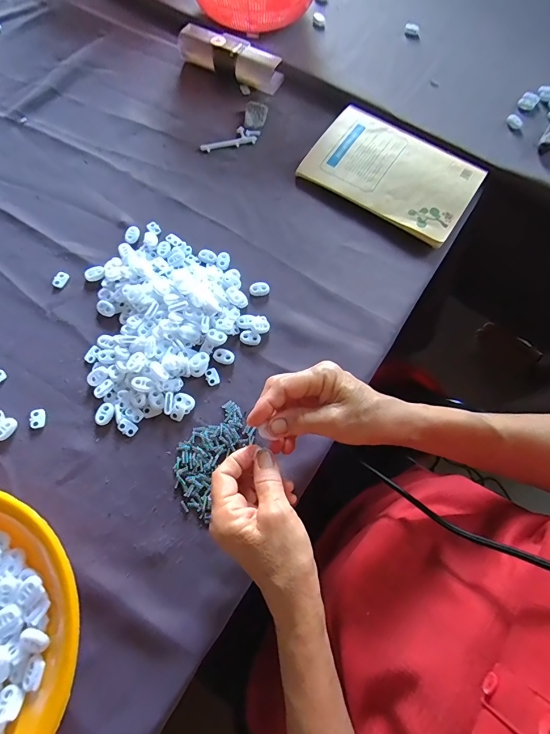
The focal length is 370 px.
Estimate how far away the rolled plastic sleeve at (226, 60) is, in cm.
53.0
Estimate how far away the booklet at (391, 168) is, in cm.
46.8
